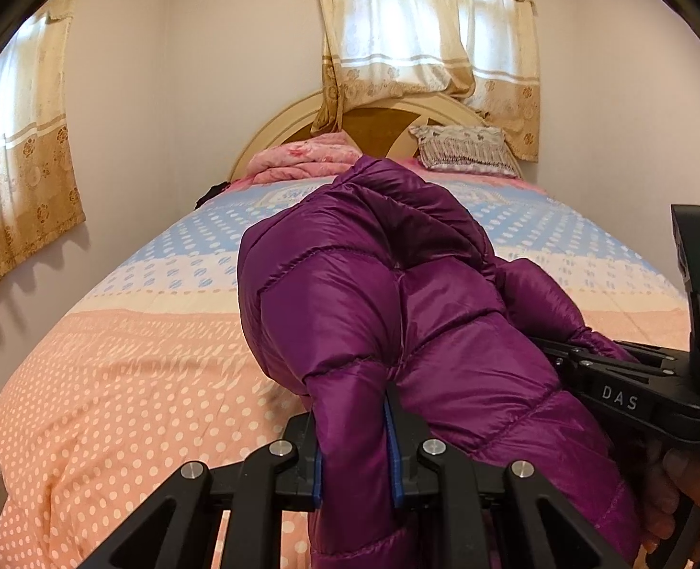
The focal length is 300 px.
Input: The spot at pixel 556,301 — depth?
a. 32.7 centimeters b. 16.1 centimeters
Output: b.
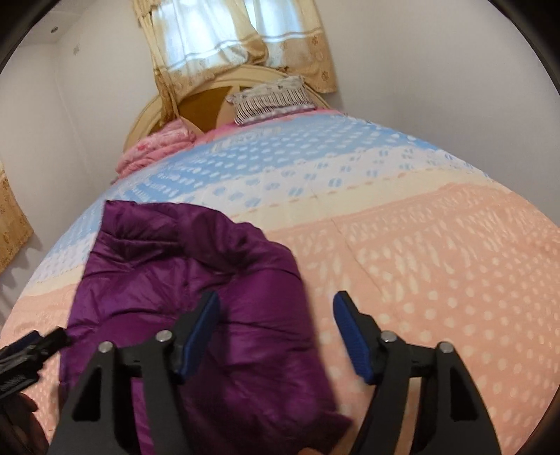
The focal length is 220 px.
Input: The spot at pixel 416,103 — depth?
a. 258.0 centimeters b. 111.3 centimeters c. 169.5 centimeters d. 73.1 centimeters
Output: b.
